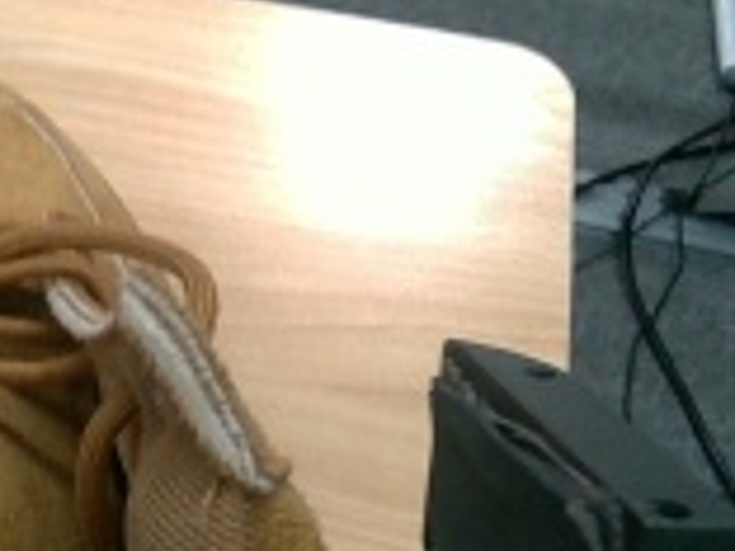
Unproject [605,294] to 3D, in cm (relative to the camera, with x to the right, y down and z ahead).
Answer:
(25.2, 2.4, 123.3)

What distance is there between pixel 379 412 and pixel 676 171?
1139 mm

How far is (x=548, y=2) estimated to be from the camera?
153.9cm

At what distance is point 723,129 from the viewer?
1400 millimetres

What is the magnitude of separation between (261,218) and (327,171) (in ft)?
0.100

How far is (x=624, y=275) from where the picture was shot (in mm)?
1250

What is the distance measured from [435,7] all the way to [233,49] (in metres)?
1.165

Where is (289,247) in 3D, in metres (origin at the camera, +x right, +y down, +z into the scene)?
(-0.024, -0.008, 0.314)

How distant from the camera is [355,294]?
30.7 centimetres

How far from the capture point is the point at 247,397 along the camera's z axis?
27.5cm

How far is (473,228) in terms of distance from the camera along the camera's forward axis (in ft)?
1.091

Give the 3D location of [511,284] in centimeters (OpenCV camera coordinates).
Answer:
(4.0, 0.3, 32.1)

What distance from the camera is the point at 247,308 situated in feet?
0.970

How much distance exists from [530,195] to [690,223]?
3.361 feet

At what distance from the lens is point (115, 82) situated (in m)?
0.348

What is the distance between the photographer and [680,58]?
1.500m
